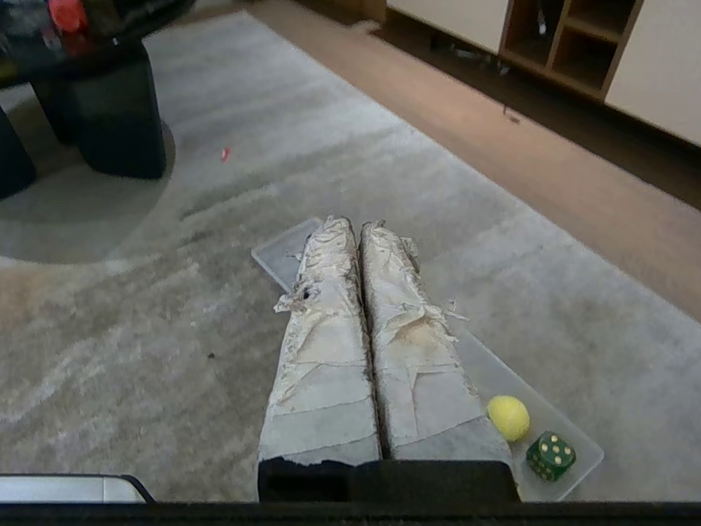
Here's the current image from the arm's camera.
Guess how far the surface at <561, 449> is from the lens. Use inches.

approximately 26.8 inches

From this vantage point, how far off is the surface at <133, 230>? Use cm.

approximately 108.0 centimeters

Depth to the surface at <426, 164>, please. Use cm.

approximately 126.5 centimeters

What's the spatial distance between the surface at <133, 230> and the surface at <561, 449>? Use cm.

approximately 97.0 centimeters

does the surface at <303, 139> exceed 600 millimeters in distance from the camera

yes

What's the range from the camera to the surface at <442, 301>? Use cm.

approximately 93.5 centimeters

